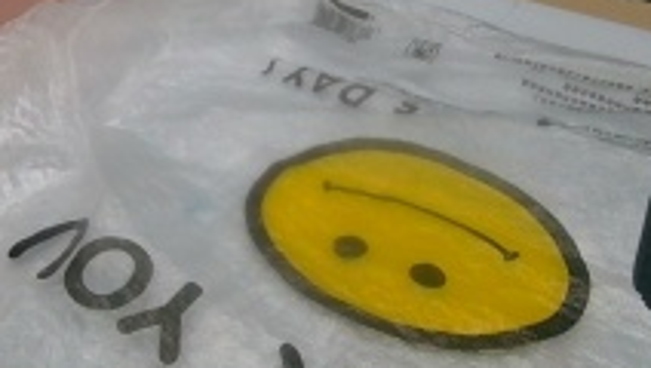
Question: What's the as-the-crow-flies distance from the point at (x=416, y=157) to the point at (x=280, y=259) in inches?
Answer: 3.2 in

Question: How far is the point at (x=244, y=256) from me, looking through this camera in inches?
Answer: 9.0 in

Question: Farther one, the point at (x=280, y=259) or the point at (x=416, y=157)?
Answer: the point at (x=416, y=157)

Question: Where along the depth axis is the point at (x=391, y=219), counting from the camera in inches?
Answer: 9.8 in

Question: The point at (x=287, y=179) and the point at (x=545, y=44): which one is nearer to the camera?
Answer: the point at (x=287, y=179)

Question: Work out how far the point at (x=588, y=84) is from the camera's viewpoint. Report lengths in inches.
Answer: 12.8 in

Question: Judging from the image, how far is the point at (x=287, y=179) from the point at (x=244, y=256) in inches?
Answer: 1.8 in

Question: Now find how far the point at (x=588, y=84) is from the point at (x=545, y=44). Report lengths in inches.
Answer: 1.6 in

